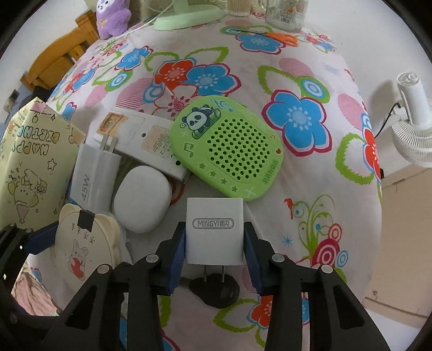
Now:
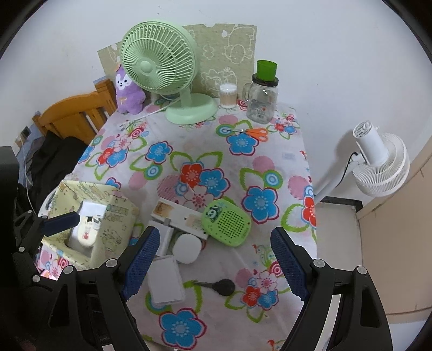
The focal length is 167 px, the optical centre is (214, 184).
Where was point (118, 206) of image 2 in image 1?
[38, 129]
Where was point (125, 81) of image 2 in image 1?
[106, 2]
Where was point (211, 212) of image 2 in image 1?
[194, 117]
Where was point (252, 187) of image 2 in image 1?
[282, 92]
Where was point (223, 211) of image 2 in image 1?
[224, 117]
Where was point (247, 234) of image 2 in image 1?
[275, 174]
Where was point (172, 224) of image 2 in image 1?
[119, 148]
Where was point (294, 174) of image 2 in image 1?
[344, 92]
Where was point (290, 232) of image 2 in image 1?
[351, 181]
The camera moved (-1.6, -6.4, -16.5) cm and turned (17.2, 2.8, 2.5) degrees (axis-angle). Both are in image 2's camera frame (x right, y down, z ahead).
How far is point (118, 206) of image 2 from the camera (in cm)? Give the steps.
Match in image 1: (38, 129)
Lens distortion: too large to triangulate
Depth by eye ≈ 25.8 cm
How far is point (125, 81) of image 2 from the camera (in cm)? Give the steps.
Match in image 1: (106, 2)
Lens distortion: too large to triangulate
Depth by eye ≈ 44.1 cm
